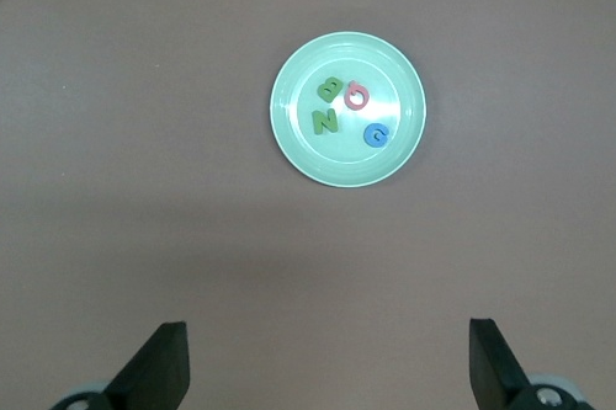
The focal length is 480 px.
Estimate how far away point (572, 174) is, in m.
0.64
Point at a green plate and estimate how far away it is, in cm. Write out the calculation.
Location: (348, 111)
Edge pixels: (270, 110), (425, 110)
Apparent span = 425 - 270 = 155 px
Actual span ~ 19.8 cm
Depth = focal length * actual span / apparent span = 480 * 19.8 / 155 = 61.3 cm
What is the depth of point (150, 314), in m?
0.62
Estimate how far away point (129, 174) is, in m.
0.62
